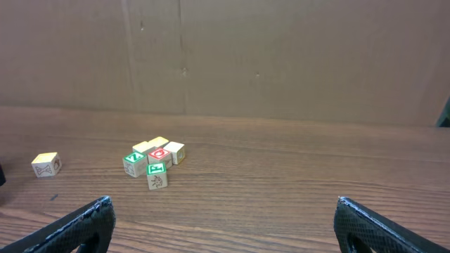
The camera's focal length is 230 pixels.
How far is the block at (46, 164) from where the fingertips are?
a. 27.7 cm
b. 42.5 cm
c. 18.1 cm
b. 42.5 cm
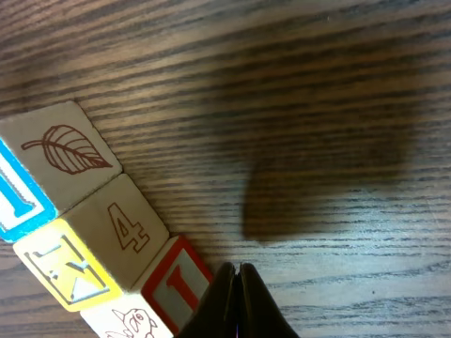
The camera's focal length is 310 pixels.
How far is the block at (35, 161) from where the fingertips are?
a. 14.2 cm
b. 30.1 cm
c. 6.7 cm
c. 6.7 cm
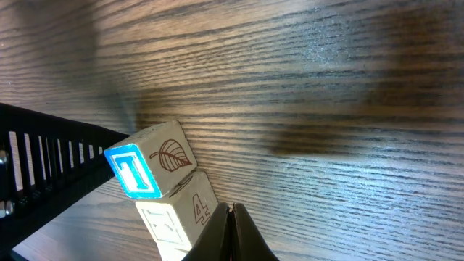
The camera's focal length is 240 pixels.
How far is the block at (152, 160) from where the fingertips are?
a. 2.5 cm
b. 4.5 cm
c. 8.2 cm
b. 4.5 cm
